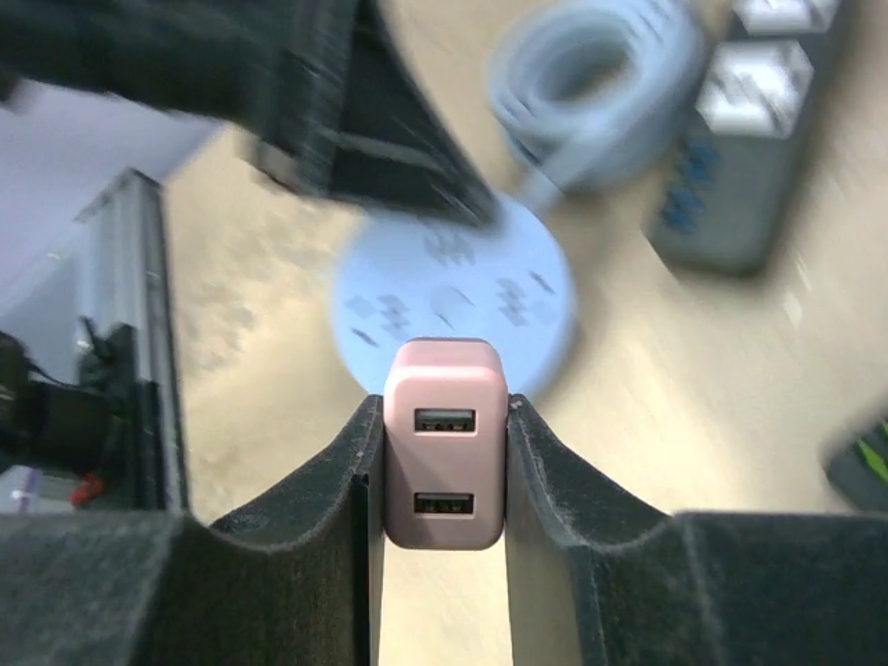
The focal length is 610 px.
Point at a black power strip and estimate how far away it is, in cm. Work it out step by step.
Position in the image: (774, 58)
Edge pixels: (694, 109), (805, 147)
Apparent span = √((805 − 694)² + (147 − 109)²) = 117 px
Physical span ≈ 4.9 cm
Distance = focal length × physical span ÷ apparent span = 610 × 4.9 ÷ 117 = 25.5 cm
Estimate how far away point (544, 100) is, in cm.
32.1
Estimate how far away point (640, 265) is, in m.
0.30
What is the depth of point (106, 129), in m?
0.58
